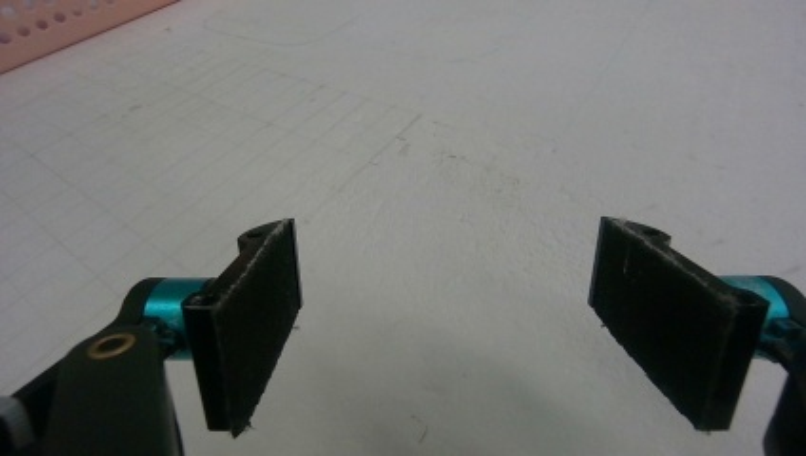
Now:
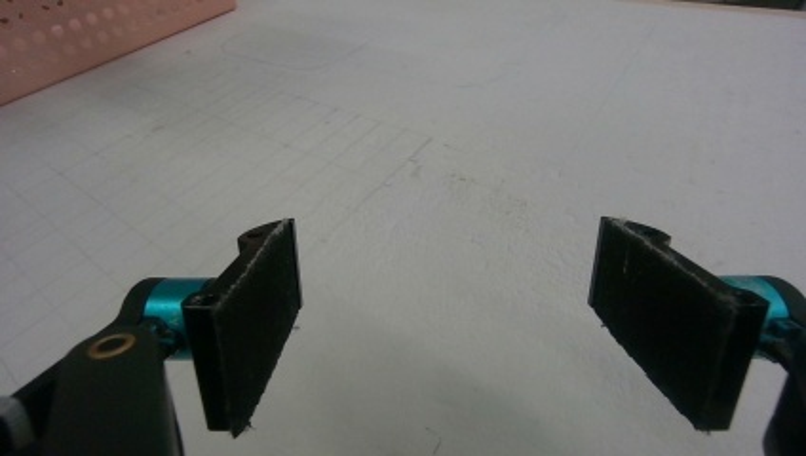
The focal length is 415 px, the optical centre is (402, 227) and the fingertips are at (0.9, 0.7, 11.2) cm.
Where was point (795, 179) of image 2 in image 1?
[798, 154]
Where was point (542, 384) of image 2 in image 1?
[534, 369]
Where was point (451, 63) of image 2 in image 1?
[442, 38]
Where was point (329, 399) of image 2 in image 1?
[313, 388]
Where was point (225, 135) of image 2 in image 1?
[205, 114]
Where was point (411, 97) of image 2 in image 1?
[400, 73]
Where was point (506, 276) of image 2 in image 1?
[497, 256]
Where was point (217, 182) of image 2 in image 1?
[196, 162]
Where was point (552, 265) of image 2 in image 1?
[545, 244]
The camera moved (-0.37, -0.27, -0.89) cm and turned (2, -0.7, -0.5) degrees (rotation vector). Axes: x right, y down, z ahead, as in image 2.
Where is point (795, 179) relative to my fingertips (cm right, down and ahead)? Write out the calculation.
Match in image 1: (798, 154)
Lens distortion: small
With the camera's turn undone = (798, 154) rotated by (-2, 0.7, 0.5) degrees = (806, 172)
Shift in x = 806 − 795 = 11 px
Pixels from centre = 806 − 402 = 404 px
Depth = (focal length × move right − pixels from centre × move ahead) / shift = (415 × (-0.37) − 404 × (-0.89)) / 11 = (-153.55 − (-359.56)) / 11 = 206.01 / 11 = 18.7 cm
Right of the camera ≈ 17.9 cm
Down from the camera ≈ -2.2 cm
Offset = (right, down, depth) − fingertips = (17.9, -2.2, 18.7) − (0.9, 0.7, 11.2) = (17.0, -2.9, 7.5) cm
Between the fingers? no
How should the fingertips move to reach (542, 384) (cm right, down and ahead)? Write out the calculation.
Match in image 1: (534, 369)
Lens distortion: small
With the camera's turn undone = (534, 369) rotated by (-2, 0.7, 0.5) degrees = (540, 387)
Shift in y = 387 − 384 = 3 px, too small to triangulate
Depth by eye ≈ 13.8 cm
Right of the camera = (x − centre x) × depth / focal length = (542 − 402) × 13.8 / 415 = 4.7 cm
Down from the camera = (y − centre y) × depth / focal length = (384 − 227) × 13.8 / 415 = 5.2 cm
Offset = (right, down, depth) − fingertips = (4.7, 5.2, 13.8) − (0.9, 0.7, 11.2) = (3.8, 4.5, 2.6) cm
Between the fingers? no
